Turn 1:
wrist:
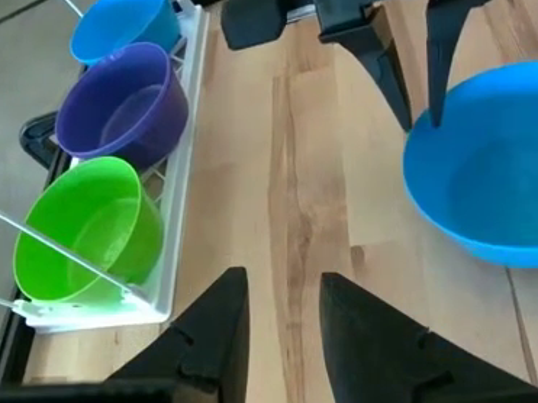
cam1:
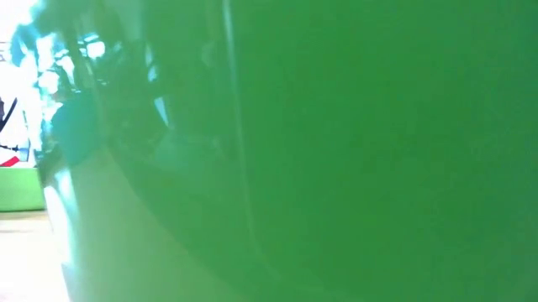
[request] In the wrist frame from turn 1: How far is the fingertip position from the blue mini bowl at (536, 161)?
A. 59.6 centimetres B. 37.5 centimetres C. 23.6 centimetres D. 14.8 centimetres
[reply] C
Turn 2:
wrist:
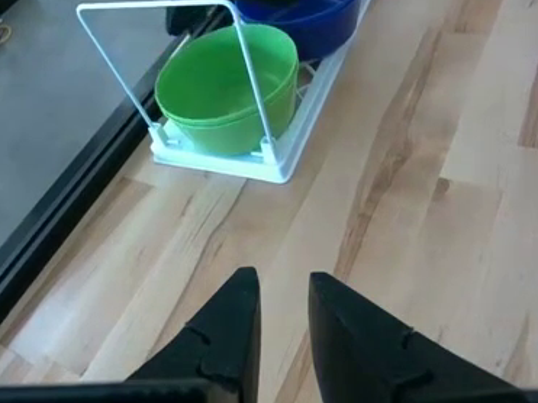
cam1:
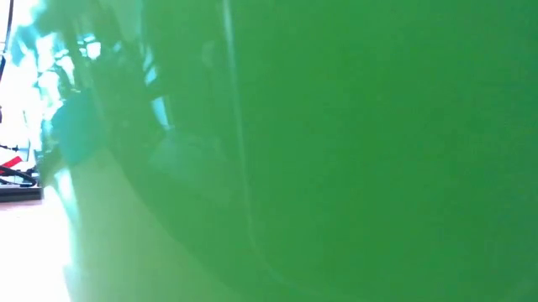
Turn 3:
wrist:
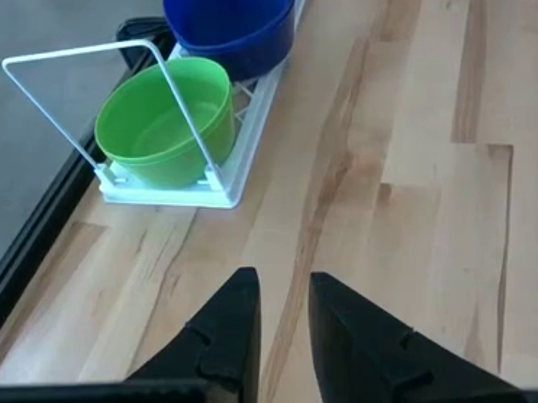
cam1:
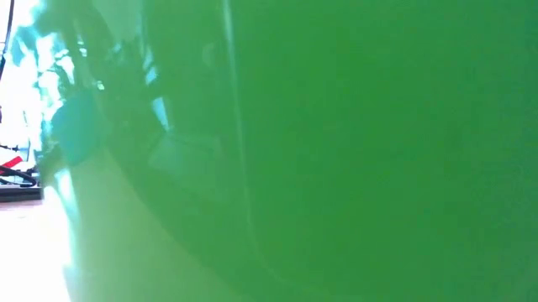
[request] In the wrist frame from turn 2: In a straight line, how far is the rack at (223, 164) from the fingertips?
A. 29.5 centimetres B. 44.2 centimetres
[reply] A
